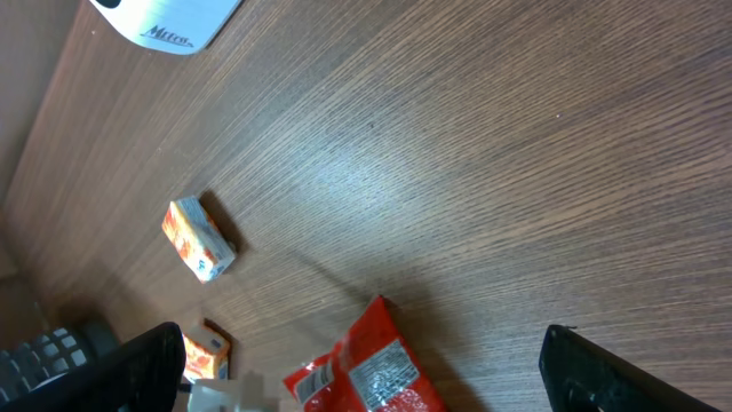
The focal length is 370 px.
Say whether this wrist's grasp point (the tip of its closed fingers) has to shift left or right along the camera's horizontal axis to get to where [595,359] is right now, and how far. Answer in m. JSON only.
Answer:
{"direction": "right", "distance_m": 0.047}

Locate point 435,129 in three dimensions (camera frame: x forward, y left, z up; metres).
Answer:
(0.227, -0.044, 0.046)

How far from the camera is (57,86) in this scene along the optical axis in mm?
452

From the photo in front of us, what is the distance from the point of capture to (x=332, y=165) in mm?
274

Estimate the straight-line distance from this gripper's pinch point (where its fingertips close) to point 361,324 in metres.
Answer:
0.194

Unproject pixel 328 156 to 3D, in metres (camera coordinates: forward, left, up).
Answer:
(0.273, 0.025, 0.036)

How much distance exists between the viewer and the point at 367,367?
0.861 feet

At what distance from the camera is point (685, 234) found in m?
0.177

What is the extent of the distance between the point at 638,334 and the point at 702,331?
26 millimetres

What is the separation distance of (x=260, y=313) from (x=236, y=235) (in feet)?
0.270

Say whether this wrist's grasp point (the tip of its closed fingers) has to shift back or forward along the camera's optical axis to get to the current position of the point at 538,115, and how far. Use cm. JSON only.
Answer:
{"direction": "forward", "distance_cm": 10.1}

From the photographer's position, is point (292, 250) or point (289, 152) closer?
point (289, 152)

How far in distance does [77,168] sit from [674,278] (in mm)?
622

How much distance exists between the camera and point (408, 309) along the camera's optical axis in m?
0.274

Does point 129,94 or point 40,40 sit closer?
point 129,94

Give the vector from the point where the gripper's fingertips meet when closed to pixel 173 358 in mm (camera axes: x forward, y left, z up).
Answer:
(-5, 46, -3)

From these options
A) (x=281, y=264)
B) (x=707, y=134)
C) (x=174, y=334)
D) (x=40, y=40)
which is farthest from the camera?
(x=40, y=40)

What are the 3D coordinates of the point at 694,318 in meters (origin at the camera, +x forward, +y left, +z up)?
(0.185, -0.167, -0.057)

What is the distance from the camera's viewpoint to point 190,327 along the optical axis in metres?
0.449

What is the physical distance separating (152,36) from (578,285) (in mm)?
319

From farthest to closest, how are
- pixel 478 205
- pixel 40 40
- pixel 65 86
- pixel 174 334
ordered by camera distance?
pixel 65 86, pixel 40 40, pixel 478 205, pixel 174 334

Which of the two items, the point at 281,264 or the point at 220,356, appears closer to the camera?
the point at 281,264

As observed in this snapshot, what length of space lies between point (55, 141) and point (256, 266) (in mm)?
377

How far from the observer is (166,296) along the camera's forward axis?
458 millimetres

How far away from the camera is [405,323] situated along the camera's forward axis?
0.279 m

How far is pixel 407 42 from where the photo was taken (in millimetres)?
220

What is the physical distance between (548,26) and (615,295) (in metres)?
0.147
